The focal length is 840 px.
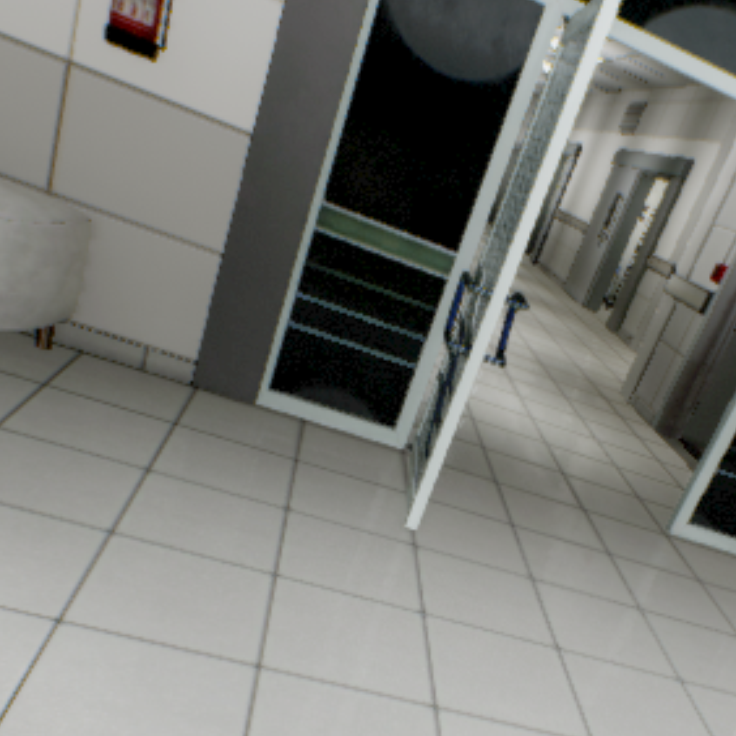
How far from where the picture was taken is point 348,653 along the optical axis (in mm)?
2335

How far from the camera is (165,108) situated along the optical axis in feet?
12.5

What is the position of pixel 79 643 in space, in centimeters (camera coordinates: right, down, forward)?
(-70, 68, 206)

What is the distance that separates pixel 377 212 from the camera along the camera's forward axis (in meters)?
3.93

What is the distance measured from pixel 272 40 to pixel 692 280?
14.7 ft

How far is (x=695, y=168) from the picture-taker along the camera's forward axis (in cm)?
1094

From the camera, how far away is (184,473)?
315 cm

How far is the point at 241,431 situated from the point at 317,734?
6.24 feet

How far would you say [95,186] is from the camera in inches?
153

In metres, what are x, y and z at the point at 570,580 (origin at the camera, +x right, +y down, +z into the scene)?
(0.84, 0.89, 3.31)

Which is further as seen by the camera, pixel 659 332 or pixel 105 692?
pixel 659 332

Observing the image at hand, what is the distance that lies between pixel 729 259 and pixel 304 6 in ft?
13.6

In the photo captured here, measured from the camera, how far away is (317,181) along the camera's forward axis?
3.84 meters

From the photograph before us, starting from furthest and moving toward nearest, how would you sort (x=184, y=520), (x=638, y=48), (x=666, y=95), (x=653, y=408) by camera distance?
(x=666, y=95)
(x=653, y=408)
(x=638, y=48)
(x=184, y=520)

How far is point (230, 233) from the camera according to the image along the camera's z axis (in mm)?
3897

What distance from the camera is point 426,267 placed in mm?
3978

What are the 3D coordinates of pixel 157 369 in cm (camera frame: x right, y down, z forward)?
(-94, 5, 406)

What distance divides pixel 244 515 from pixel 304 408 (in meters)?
1.20

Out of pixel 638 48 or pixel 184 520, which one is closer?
pixel 184 520

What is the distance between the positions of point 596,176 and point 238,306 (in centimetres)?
1260

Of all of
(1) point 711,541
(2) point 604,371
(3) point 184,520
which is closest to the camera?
(3) point 184,520

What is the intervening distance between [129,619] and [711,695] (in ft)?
6.56
